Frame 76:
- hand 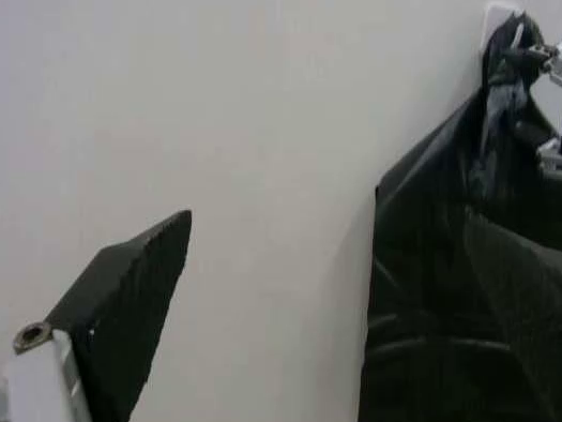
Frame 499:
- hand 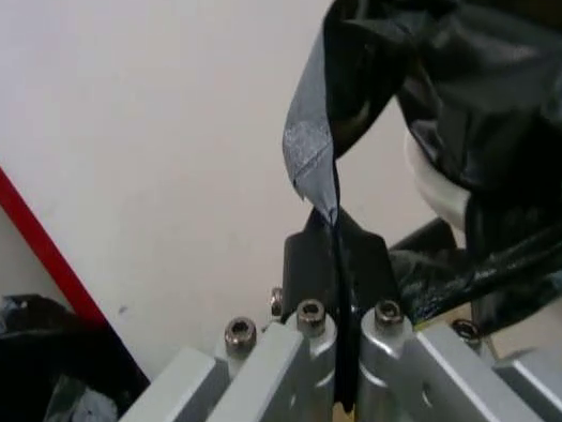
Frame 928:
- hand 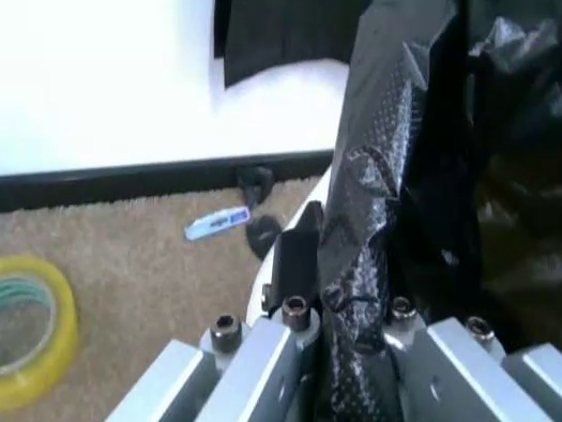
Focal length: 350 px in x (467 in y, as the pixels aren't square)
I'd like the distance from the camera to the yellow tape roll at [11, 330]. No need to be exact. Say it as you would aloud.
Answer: fifteen inches
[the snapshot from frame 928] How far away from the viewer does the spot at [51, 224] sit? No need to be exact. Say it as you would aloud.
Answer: nineteen inches
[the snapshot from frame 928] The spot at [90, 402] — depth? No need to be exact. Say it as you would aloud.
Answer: sixteen inches
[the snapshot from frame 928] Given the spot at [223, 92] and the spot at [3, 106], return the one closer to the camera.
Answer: the spot at [3, 106]
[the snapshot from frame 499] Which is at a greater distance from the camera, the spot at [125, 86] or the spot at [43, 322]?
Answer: the spot at [43, 322]
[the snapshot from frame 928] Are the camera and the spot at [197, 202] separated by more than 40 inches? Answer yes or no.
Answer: no
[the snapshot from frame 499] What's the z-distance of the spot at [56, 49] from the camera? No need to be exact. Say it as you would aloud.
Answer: eighteen inches
